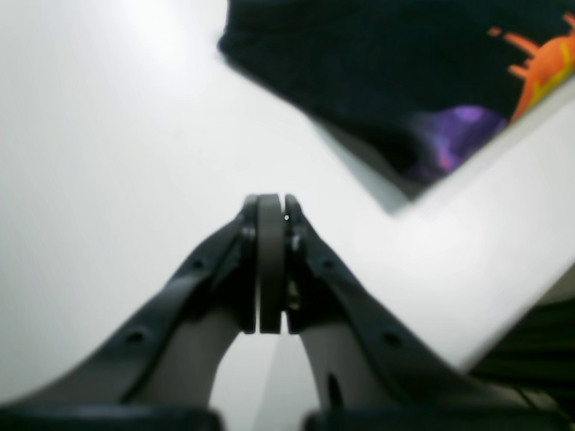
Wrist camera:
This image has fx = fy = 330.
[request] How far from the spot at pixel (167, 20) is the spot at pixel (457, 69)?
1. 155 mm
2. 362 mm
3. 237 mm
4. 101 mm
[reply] 3
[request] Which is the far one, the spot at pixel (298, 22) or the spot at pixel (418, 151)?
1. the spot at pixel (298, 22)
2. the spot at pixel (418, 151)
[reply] 1
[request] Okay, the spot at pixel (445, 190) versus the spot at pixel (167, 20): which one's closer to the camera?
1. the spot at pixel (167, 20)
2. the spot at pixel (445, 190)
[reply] 2
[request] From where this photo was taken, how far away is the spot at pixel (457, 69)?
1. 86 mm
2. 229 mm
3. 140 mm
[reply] 2
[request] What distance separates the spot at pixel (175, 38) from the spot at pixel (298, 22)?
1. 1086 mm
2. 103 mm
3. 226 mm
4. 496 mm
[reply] 2
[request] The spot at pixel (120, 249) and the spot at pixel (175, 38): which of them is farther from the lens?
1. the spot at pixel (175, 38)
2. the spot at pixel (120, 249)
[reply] 1
